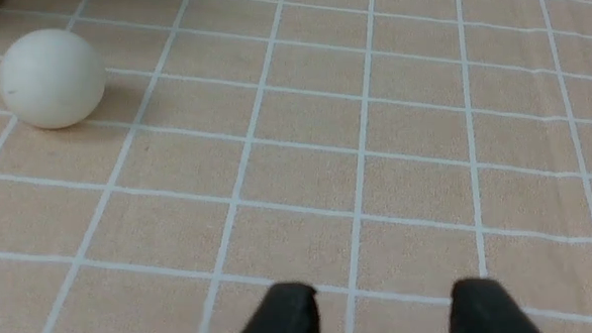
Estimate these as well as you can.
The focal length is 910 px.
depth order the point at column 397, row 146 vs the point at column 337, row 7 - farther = the point at column 337, row 7
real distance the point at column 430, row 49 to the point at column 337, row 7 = 0.059 m
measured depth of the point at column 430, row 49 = 0.461 m
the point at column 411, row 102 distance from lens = 0.424 m
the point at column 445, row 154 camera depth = 0.396 m
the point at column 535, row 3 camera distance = 0.508 m
